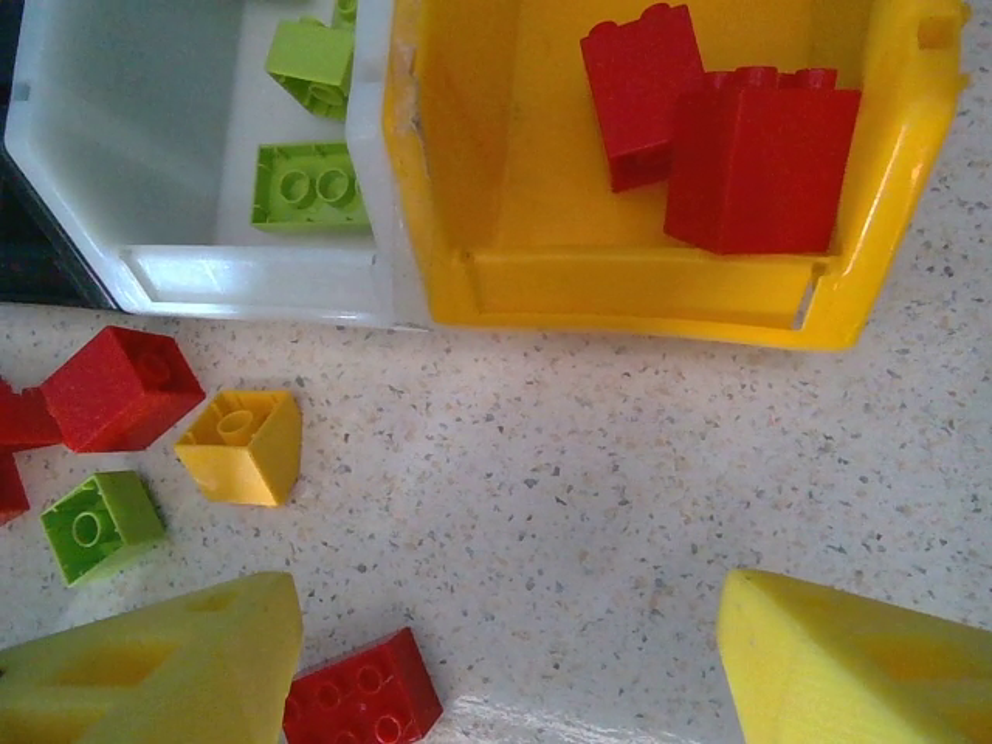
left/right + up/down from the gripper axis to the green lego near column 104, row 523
left 15.1 cm, then down 7.8 cm

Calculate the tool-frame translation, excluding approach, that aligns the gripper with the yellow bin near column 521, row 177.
right 0.6 cm, then up 4.1 cm

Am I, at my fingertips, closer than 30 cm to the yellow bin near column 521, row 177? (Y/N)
Y

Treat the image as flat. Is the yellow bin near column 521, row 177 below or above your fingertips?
above

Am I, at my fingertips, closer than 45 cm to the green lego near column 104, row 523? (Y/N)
Y

